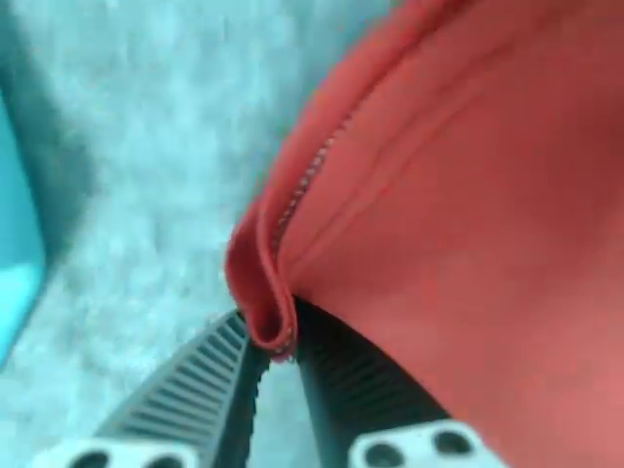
> Which object has the greater depth, pixel column 19, row 386 or pixel column 125, row 121?
pixel column 19, row 386
> Which object has the greater depth, pixel column 143, row 254 or pixel column 222, row 51?
pixel column 143, row 254
> Give the depth of pixel column 410, row 142 relative to the camera. (in centimeters)
10.5 cm
> Guess how far pixel column 233, row 143 is from the lens. (in centimeters)
10.8 cm
> Has pixel column 393, row 152 got more than 20 cm of space between it and the camera? Return a boolean.
false
> Kindly provide the distance between pixel column 393, row 152 and pixel column 233, row 143. (in centimeters)
3.9 cm
> Please estimate how far pixel column 125, row 121 lies from pixel column 143, row 254. (in centimeters)
3.7 cm
